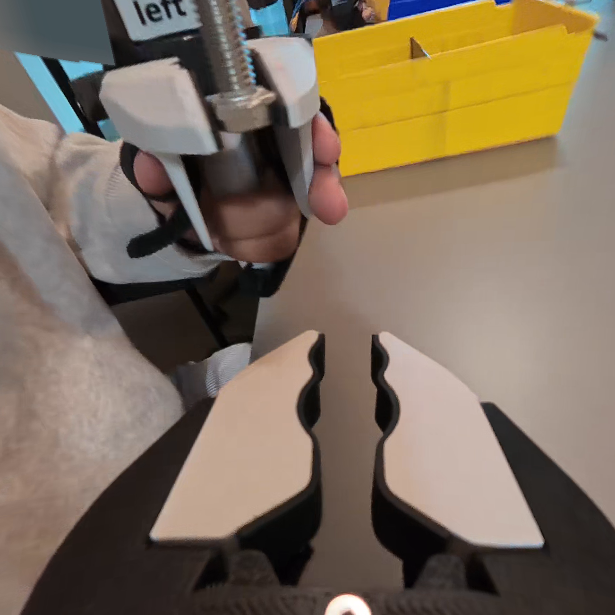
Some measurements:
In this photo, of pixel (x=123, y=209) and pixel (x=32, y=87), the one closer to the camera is pixel (x=123, y=209).
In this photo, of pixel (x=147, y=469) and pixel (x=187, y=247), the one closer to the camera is pixel (x=147, y=469).
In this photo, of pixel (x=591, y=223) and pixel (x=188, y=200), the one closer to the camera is pixel (x=188, y=200).
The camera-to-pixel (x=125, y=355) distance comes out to 0.32m.
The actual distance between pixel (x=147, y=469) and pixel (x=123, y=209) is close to 0.28m.
